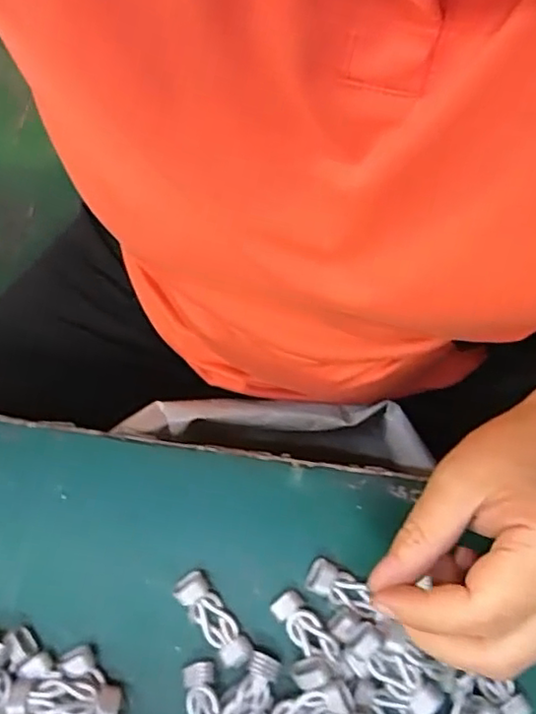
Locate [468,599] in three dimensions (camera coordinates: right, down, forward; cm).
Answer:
(6.9, 8.3, 20.7)

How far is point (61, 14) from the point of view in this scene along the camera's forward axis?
17.9 cm

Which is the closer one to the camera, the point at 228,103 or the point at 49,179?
the point at 228,103

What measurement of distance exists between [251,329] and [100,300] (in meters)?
0.234

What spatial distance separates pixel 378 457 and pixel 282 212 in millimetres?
373

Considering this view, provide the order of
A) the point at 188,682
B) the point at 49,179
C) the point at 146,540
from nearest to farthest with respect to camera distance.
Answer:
1. the point at 188,682
2. the point at 146,540
3. the point at 49,179

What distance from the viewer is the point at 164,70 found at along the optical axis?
0.185 m

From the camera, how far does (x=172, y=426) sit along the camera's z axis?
0.410m

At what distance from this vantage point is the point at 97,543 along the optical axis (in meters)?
0.299

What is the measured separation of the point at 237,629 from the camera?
0.931ft

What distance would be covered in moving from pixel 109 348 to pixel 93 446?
0.192 m

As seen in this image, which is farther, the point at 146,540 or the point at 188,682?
the point at 146,540

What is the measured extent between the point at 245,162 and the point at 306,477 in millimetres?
165

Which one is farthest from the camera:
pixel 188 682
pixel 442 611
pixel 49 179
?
pixel 49 179

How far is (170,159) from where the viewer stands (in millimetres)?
212

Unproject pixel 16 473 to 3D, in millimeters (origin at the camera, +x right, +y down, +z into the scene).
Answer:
(-128, 59, 308)

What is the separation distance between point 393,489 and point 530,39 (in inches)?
8.33

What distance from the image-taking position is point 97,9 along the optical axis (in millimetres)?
174

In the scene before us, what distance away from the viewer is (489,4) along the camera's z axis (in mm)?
156

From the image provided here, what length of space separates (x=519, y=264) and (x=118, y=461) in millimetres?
210

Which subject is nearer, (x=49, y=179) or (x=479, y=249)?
(x=479, y=249)

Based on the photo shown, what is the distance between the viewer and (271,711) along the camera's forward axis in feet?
0.868

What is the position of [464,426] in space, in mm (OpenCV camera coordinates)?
(150, 53, 460)
